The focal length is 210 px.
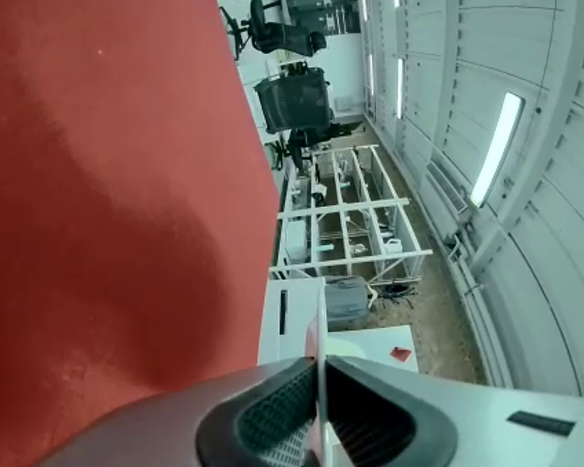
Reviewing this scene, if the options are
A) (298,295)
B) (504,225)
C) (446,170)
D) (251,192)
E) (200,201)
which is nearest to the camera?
(200,201)

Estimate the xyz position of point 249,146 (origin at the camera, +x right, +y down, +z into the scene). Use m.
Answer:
(-0.081, -0.165, 0.387)

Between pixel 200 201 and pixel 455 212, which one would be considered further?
pixel 455 212

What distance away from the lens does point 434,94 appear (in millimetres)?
2666

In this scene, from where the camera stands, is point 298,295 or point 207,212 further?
point 298,295

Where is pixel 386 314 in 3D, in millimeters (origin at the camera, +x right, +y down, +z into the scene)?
(1176, 1010, 2308)

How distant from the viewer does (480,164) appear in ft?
6.589

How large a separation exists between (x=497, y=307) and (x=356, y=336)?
74.49 inches

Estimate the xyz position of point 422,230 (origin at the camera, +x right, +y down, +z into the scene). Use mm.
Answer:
(2083, -84, 2978)

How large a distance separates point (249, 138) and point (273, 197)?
14.2cm

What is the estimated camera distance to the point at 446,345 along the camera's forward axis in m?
1.864

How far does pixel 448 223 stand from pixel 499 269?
98.1 centimetres

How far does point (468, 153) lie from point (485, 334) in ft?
7.730

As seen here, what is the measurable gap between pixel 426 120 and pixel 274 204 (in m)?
4.078

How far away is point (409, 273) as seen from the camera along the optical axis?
2463 mm

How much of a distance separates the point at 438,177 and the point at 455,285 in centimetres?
168.6

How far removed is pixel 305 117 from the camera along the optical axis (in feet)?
5.799

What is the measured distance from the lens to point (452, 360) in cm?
173.4

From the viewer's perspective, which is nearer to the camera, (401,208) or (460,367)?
(460,367)

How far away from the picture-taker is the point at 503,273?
1.674m

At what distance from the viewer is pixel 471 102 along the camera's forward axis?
1.919 m

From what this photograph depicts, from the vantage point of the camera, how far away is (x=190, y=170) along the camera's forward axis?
0.759ft

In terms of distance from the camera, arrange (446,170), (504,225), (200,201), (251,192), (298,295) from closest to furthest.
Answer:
(200,201) → (251,192) → (298,295) → (504,225) → (446,170)
